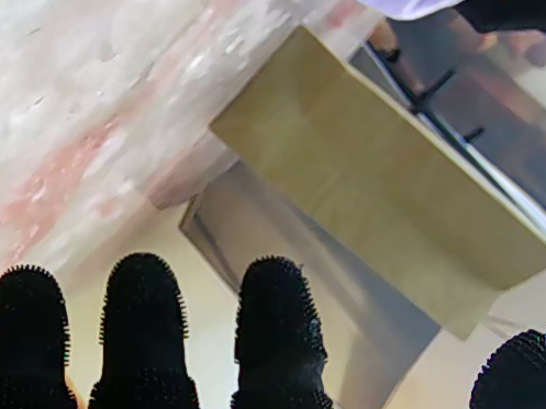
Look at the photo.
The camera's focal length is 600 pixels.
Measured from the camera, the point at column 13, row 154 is 23.0 centimeters away.
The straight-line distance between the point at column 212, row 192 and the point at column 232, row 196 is 3.1 centimeters.
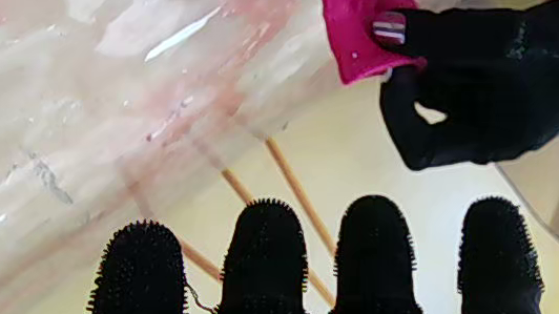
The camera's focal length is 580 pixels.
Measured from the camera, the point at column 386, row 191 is 72.7 centimeters away.
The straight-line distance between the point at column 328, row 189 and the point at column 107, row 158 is 38.1 centimeters.
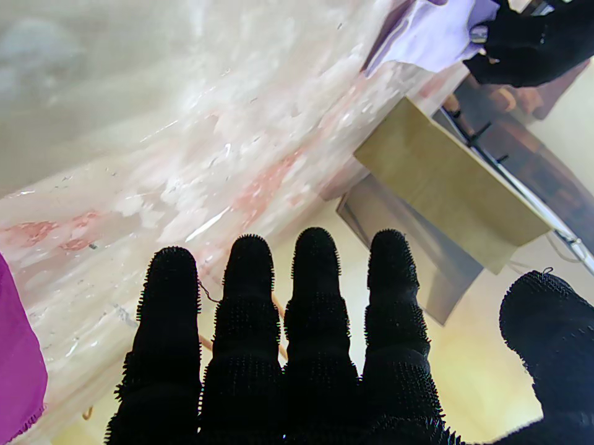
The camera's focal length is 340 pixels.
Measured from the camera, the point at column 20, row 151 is 11.0 centimeters away.
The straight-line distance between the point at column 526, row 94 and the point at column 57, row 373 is 199.6 centimeters.
